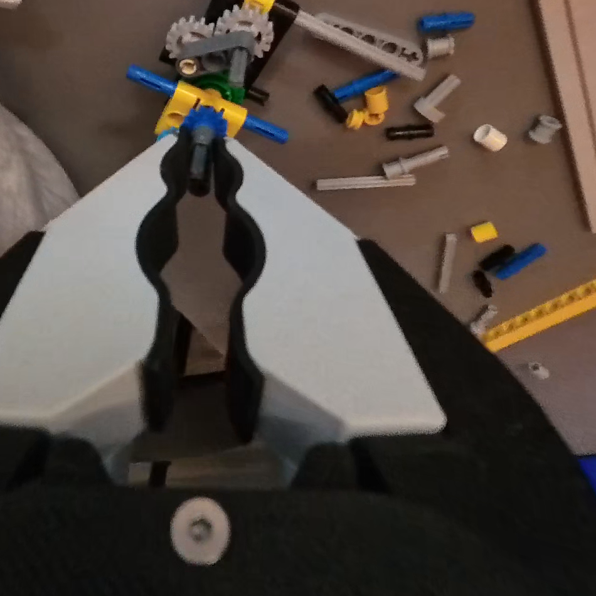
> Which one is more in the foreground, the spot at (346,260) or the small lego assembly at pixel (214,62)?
The spot at (346,260).
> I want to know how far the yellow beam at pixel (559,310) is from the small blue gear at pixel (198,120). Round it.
Approximately 0.21 m.
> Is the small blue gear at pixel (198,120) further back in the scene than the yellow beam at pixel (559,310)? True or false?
False.
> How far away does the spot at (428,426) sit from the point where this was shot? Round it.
Approximately 0.07 m.
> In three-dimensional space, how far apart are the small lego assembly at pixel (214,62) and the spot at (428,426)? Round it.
Approximately 0.12 m.
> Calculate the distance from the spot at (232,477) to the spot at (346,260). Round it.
Approximately 0.48 m.
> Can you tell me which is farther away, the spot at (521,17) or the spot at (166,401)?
The spot at (521,17).
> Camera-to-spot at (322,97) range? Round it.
Approximately 0.18 m.
